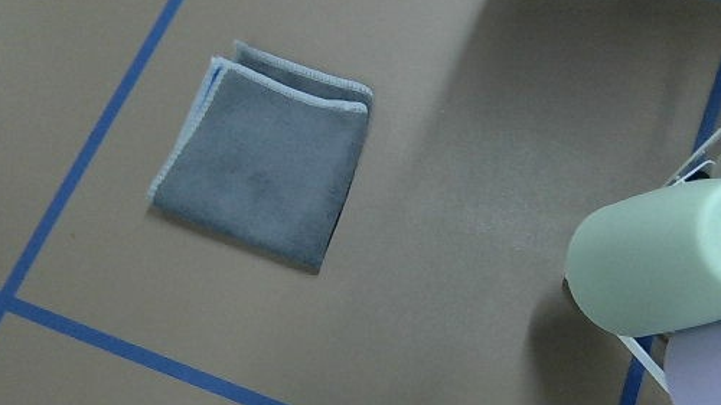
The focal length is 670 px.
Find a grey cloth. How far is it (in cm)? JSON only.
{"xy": [258, 169], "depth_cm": 45.6}
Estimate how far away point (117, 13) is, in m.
0.50
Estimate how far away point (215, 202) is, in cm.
44.8
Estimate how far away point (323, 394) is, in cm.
42.7
